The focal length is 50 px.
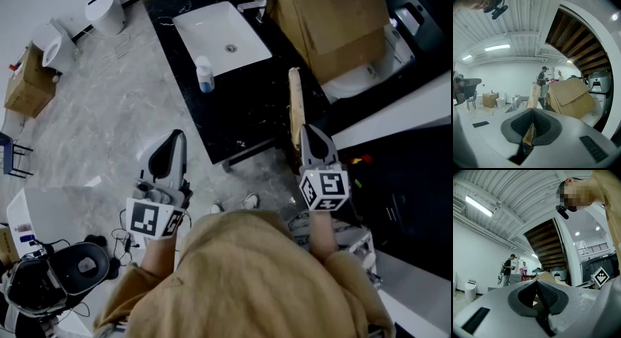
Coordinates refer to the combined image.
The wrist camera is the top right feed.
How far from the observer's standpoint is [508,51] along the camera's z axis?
211.8 centimetres

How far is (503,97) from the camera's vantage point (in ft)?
7.658

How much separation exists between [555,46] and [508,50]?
2247mm

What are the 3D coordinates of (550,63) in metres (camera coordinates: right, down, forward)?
(0.849, -1.343, 3.025)

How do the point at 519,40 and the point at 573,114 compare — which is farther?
the point at 519,40

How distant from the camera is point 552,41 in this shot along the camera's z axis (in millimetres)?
1440

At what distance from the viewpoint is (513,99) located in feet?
1.226

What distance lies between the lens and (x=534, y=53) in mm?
2468

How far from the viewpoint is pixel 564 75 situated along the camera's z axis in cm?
311.0

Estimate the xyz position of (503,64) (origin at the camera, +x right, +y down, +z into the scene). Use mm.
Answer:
(-2130, -1222, 2597)

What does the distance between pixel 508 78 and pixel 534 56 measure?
2004 mm

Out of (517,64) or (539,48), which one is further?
(517,64)

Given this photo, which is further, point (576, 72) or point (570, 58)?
point (576, 72)

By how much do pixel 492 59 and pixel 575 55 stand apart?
408.9cm

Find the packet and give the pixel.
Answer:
[533, 93]

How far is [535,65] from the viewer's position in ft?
9.548

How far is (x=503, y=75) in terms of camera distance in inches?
102.07

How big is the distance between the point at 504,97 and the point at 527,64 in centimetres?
235.5
